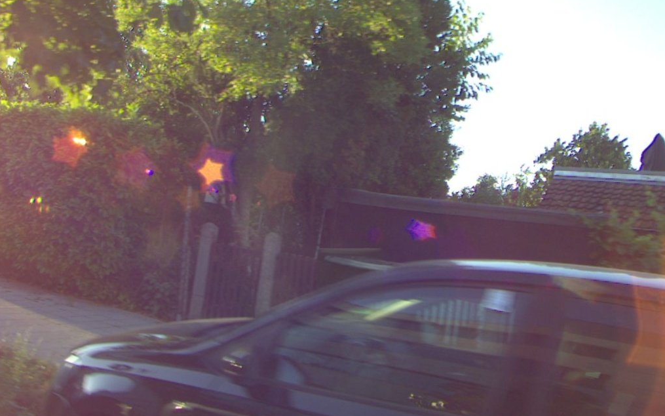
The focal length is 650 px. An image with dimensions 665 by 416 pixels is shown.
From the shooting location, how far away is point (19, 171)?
8960mm

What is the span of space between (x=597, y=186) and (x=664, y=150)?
206cm

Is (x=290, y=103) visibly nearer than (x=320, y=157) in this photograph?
Yes

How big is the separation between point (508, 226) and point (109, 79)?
20.0 feet

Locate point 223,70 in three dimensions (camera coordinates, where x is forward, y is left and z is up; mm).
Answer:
(9457, 1632, 1951)

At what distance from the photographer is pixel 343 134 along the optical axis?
33.7 ft

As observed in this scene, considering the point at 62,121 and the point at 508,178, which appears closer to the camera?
the point at 62,121

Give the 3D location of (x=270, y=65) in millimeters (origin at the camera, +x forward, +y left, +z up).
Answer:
(7837, 770, 1670)

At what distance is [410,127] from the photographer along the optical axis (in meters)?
11.7

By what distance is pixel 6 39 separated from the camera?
4386 mm

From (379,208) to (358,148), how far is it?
99 cm

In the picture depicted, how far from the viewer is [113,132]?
8273 millimetres

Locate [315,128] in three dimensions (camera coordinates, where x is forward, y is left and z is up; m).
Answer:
(9.38, 0.26, 1.10)

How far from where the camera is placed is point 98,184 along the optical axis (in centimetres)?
822

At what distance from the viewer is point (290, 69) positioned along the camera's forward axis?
8.35m

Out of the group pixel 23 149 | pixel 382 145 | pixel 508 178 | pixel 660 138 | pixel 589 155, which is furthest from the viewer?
pixel 508 178

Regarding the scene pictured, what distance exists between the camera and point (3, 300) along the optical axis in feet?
26.0

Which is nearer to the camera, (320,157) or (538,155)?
(320,157)

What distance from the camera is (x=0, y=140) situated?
922 cm

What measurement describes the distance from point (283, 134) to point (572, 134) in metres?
30.6

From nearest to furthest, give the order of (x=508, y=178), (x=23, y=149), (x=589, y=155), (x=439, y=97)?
(x=23, y=149)
(x=439, y=97)
(x=589, y=155)
(x=508, y=178)

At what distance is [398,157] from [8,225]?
21.6ft

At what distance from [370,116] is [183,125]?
113 inches
